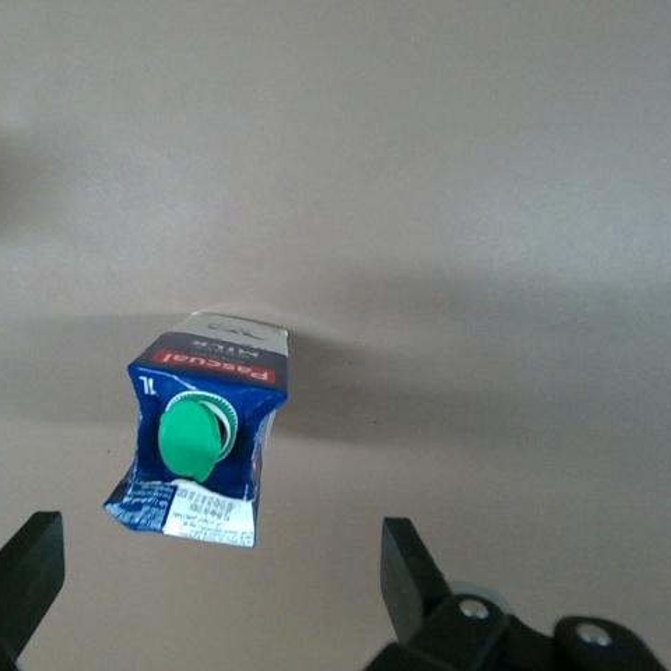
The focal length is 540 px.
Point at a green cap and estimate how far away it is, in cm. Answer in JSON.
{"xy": [199, 425], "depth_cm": 22.2}
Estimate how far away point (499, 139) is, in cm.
38.8
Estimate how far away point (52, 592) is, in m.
0.141
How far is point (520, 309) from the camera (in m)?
0.409
